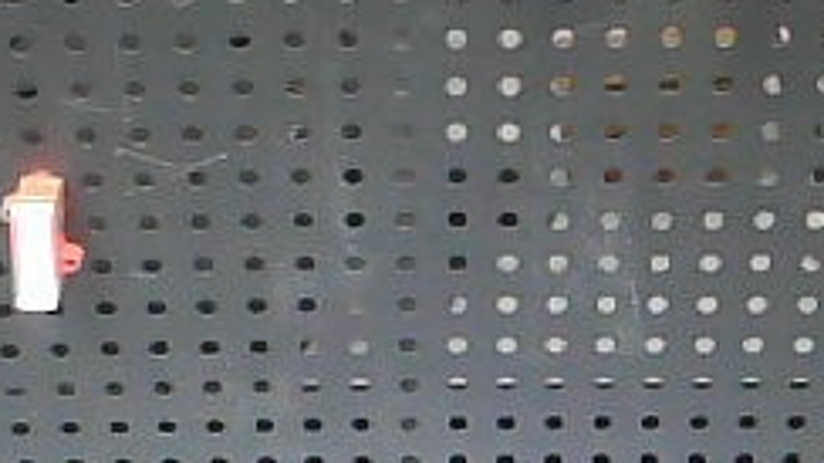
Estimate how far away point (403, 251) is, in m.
0.517
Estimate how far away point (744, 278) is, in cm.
51.9
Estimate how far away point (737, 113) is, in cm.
49.3
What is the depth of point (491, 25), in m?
0.484
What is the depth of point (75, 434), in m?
0.548
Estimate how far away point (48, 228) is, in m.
0.491
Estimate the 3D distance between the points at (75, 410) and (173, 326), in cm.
4.7
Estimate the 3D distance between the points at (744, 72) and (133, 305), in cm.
20.5
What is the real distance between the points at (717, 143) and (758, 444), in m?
0.117
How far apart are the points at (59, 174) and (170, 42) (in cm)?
5.6
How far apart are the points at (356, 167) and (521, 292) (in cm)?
6.8
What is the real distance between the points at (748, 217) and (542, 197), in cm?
6.3
